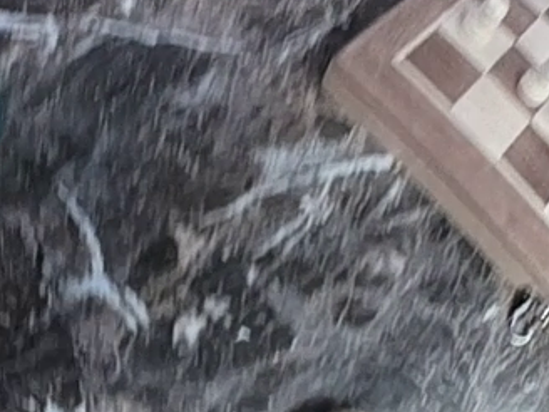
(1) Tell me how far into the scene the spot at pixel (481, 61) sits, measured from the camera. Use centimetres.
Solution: 25.7 cm
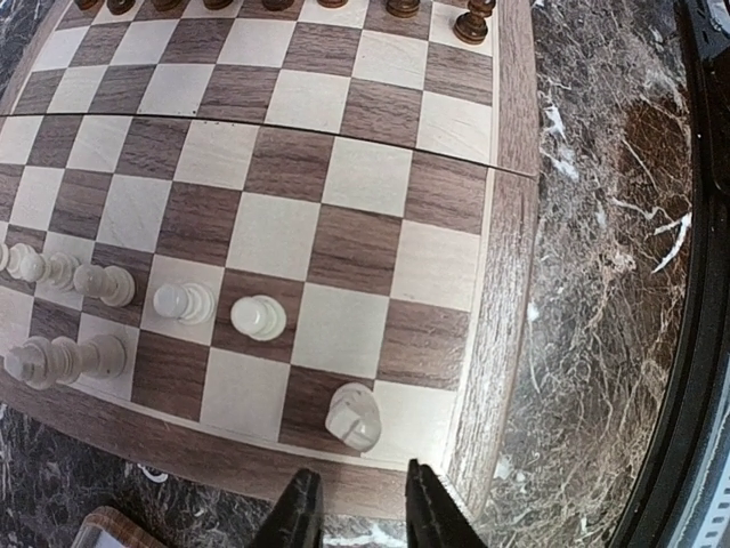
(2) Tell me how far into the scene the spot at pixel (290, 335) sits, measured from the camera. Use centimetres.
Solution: 13.7 cm
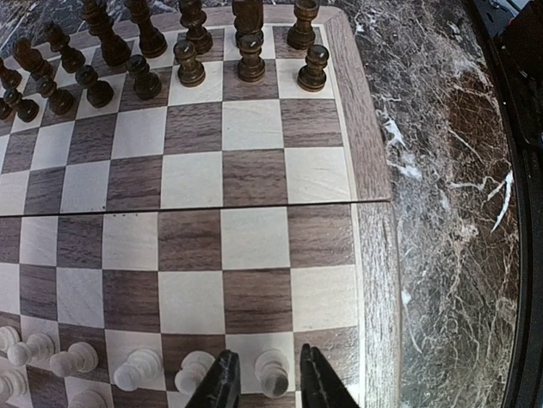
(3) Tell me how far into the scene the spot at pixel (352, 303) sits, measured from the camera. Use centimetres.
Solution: 12.8 cm
